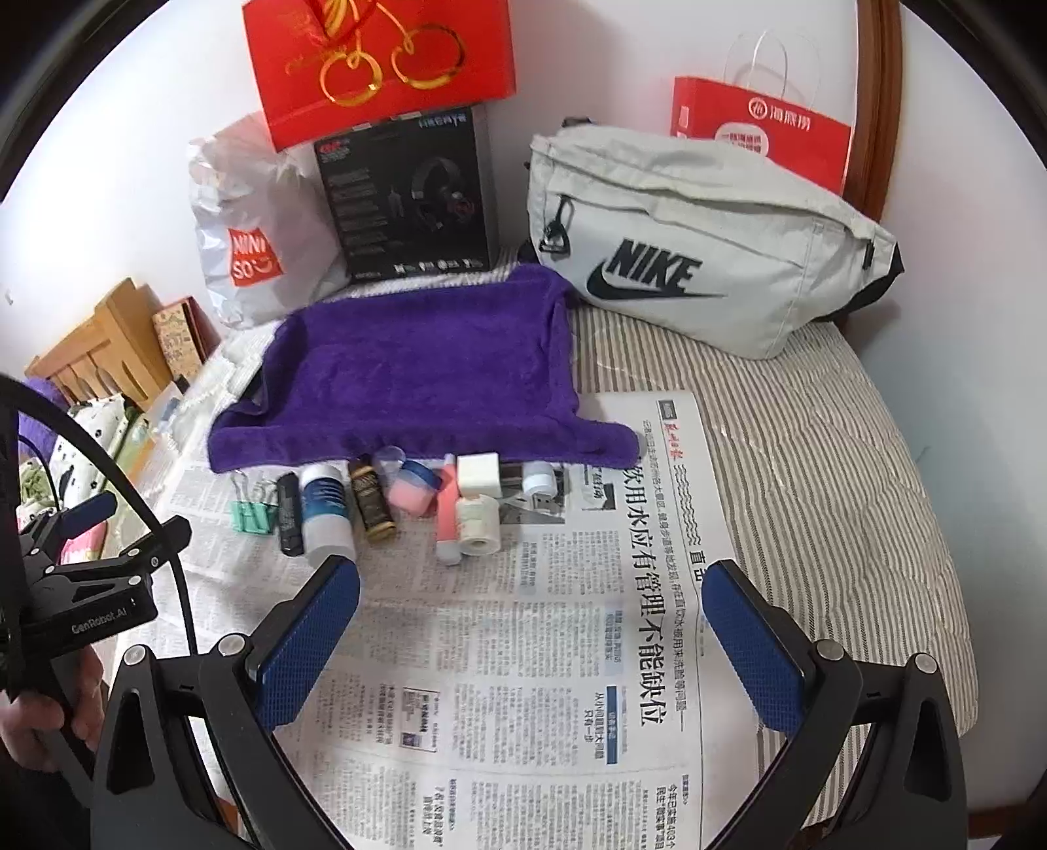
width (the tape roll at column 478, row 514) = 3 centimetres
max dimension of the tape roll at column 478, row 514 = 4 centimetres
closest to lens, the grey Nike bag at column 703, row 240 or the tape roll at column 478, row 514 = The tape roll
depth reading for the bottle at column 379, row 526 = 27 centimetres
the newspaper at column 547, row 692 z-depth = 20 centimetres
